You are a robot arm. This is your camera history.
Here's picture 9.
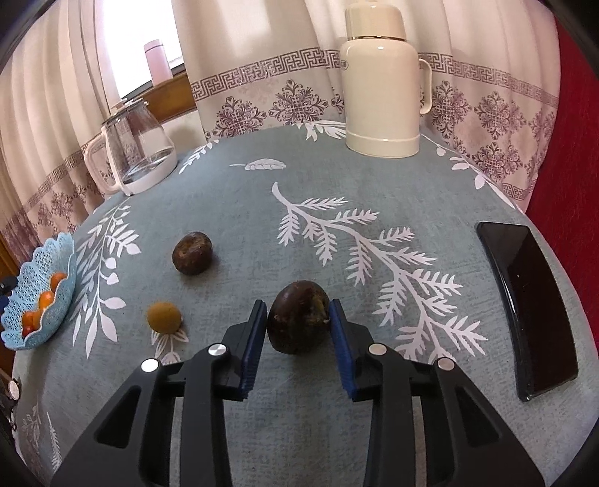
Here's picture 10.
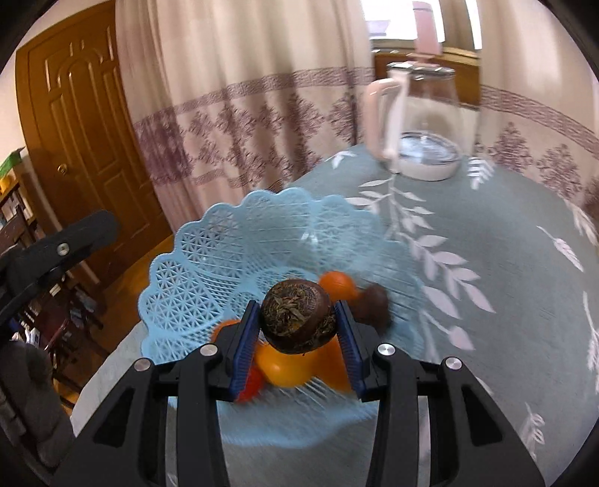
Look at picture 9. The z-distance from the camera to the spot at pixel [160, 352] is 14.3 cm.
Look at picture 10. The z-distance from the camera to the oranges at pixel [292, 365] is 13.7 cm.
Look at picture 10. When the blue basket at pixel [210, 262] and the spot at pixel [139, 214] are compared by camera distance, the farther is the spot at pixel [139, 214].
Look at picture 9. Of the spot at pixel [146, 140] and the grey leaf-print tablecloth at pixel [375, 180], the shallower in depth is the grey leaf-print tablecloth at pixel [375, 180].
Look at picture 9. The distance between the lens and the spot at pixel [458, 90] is 39.2 cm.
